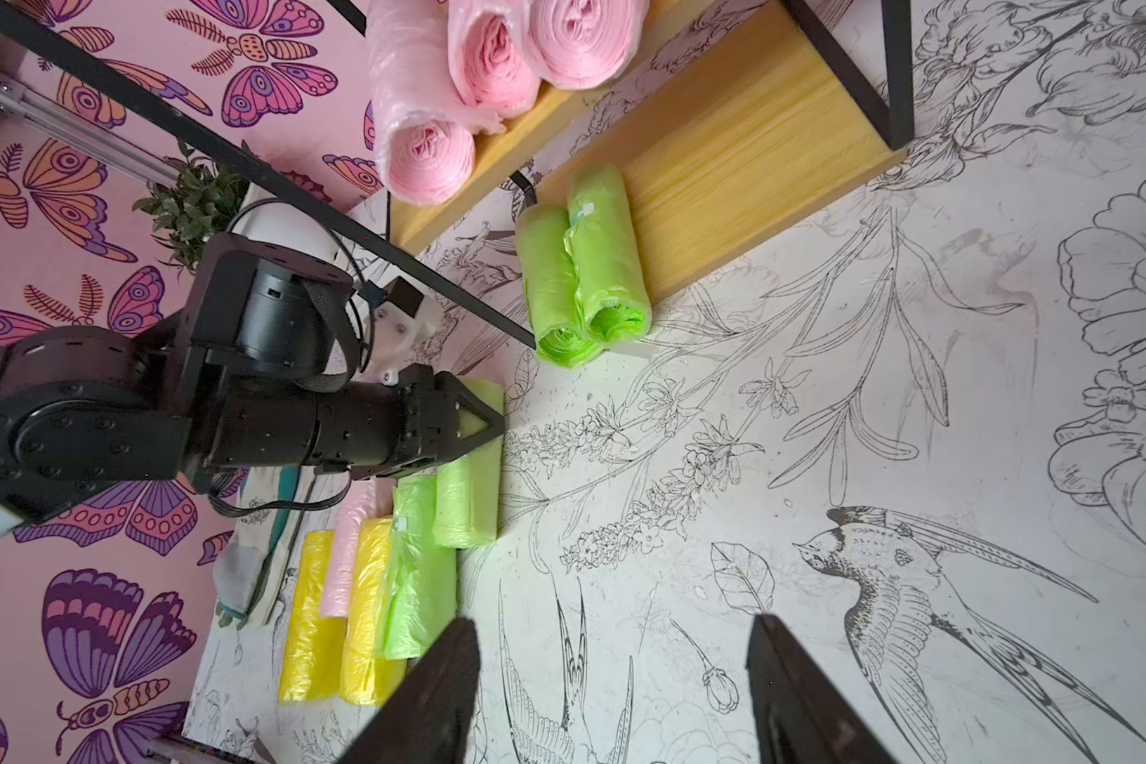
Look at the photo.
Query: Moving straight at a fixed speed, which of the yellow roll at pixel column 311, row 666 or the pink roll at pixel column 583, row 4 would take the camera more seconds to touch?
Result: the yellow roll
Query: For an observer way out past the lime green roll at pixel column 602, row 241 and the pink roll at pixel column 583, row 4, facing the camera, which would be the foreground object, the lime green roll at pixel column 602, row 241 or the pink roll at pixel column 583, row 4?
Result: the lime green roll
Query: The pink roll at pixel column 583, row 4 is not as close as the yellow roll at pixel column 311, row 666 to which side edge of the photo, right or left?
Result: left
Query: If the image were flipped left-to-right, on which side of the lime green roll at pixel column 602, row 241 would the yellow roll at pixel column 311, row 666 be, left or right?
Result: right
